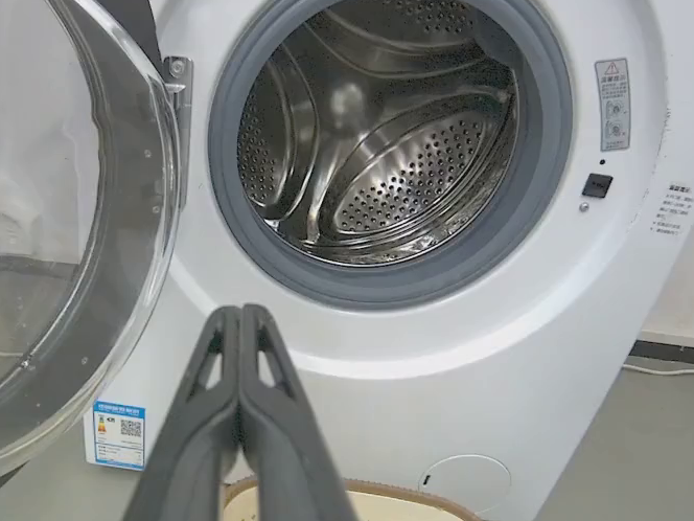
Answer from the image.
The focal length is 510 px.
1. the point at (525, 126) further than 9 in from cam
yes
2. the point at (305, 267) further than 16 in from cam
yes
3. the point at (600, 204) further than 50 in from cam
no
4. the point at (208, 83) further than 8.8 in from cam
yes
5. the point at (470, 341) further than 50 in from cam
no
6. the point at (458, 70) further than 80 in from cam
no
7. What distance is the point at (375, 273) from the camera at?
22.9 in
